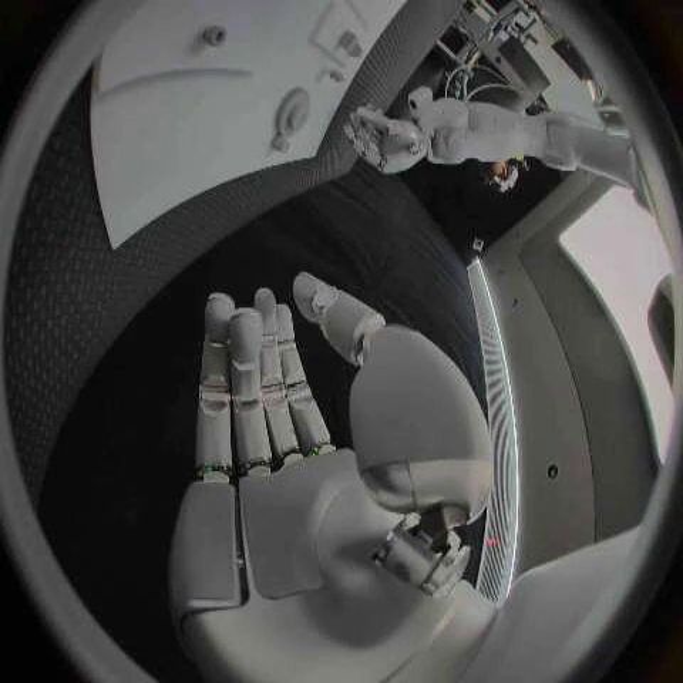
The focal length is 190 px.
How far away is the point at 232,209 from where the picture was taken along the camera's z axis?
0.805ft

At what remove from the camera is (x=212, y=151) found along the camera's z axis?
0.450 feet

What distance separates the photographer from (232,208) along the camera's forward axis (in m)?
0.243

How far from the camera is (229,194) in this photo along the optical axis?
0.215 metres

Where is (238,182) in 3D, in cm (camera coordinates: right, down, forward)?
(-13.8, -17.8, 21.4)

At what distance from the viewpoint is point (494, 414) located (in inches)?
56.69

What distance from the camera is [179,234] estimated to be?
17.7 cm

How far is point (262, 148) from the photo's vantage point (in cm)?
20.3

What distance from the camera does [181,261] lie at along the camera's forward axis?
8.14 inches

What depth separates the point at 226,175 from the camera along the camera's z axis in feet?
0.599

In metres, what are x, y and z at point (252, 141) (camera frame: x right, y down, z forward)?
(-0.106, -0.201, 0.178)

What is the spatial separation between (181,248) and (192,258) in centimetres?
3.5

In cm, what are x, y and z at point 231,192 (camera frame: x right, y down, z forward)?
(-14.8, -16.7, 21.5)
